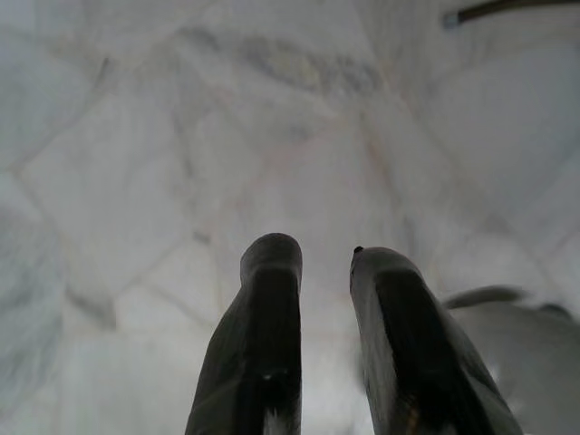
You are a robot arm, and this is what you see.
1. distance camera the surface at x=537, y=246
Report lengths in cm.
About 62 centimeters
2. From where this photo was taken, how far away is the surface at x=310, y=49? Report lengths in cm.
About 66 centimeters
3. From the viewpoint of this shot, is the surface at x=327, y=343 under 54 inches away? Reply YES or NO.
YES
